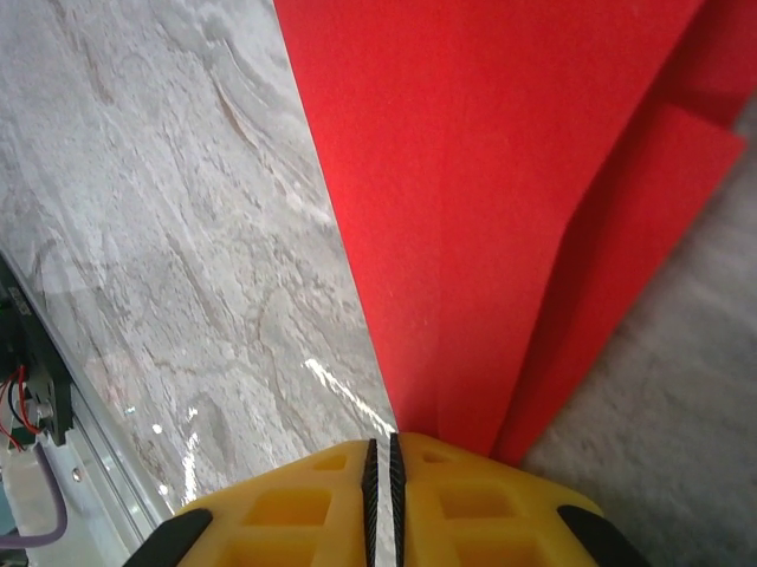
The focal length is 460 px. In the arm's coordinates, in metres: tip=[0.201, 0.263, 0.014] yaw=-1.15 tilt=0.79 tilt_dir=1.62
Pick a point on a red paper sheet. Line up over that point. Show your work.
Red paper sheet: at (660, 174)
Spot straight below the gripper: (402, 448)
Error right in the image ≈ 0.045 m
Error up in the image ≈ 0.053 m
Image right, in the arm's axes = (cos(yaw), sin(yaw)) = (cos(-1.15), sin(-1.15)) = (0.408, -0.913)
Image up, in the arm's axes = (-sin(yaw), cos(yaw)) = (0.913, 0.408)
Move = error right × image right + error up × image up = 0.045 × (0.408, -0.913) + 0.053 × (0.913, 0.408) = (0.067, -0.019) m
Target = tip + move = (0.201, 0.263) + (0.067, -0.019) = (0.268, 0.244) m
Length of the move = √(0.067² + (-0.019)²) = 0.070 m
Lined up to begin with (within 0.02 m)? 0.070 ≥ 0.02, so no
